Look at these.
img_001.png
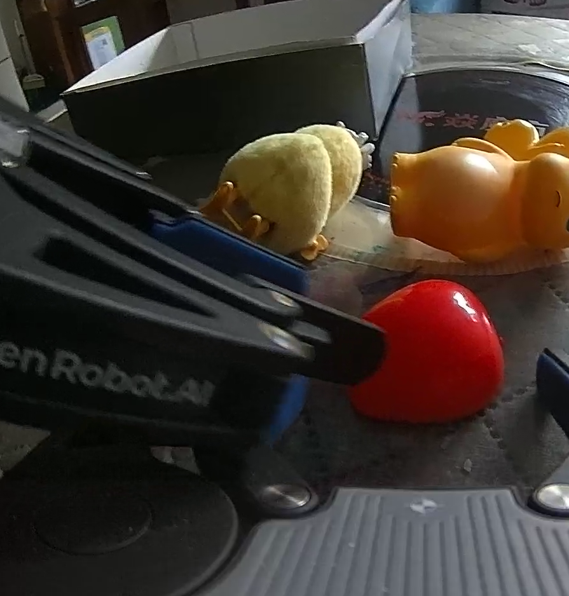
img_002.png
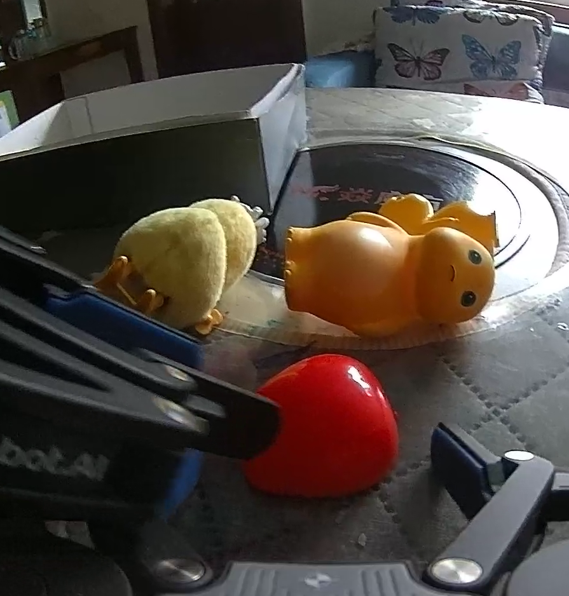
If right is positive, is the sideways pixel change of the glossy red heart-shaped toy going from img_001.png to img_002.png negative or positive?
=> negative
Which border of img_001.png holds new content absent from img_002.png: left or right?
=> left
